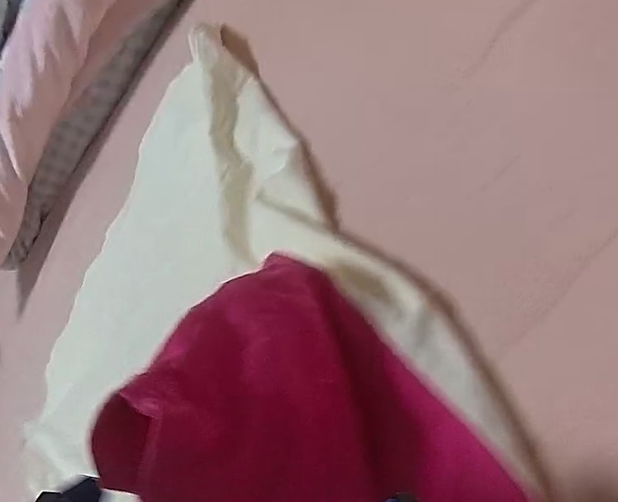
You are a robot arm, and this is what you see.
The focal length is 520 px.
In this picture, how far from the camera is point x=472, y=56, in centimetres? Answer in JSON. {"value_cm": 25.0}
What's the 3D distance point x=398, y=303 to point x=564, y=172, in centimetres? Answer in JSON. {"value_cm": 9.7}
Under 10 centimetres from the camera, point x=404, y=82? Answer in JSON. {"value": false}
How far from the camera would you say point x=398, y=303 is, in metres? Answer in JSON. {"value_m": 0.236}
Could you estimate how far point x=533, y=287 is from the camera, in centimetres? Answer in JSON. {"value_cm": 19.4}
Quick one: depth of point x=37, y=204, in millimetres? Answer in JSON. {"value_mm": 819}
